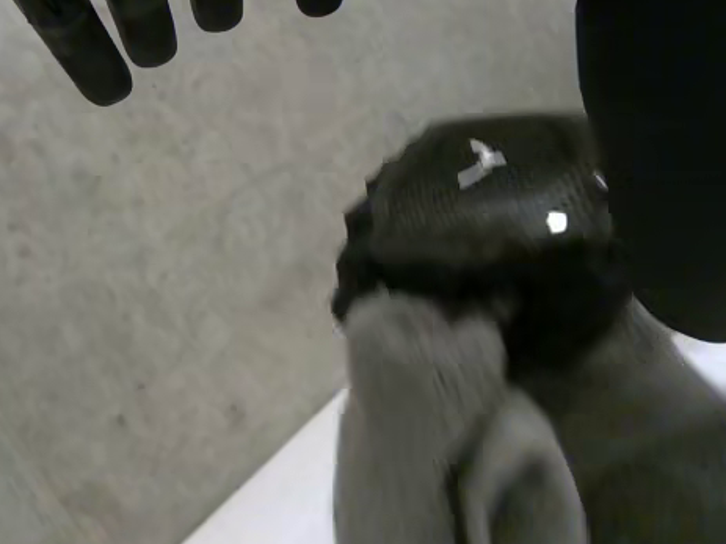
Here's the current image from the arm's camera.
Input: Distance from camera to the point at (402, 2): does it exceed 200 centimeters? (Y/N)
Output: N
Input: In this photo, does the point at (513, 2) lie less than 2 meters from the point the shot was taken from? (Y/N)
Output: Y
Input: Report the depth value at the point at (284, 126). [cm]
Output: I'd estimate 82.0 centimeters.
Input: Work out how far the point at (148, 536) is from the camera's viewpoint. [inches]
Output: Approximately 25.6 inches.
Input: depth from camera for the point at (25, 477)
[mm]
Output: 583 millimeters or so.
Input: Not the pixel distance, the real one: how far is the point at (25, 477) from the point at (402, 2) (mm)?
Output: 849 millimeters or so.
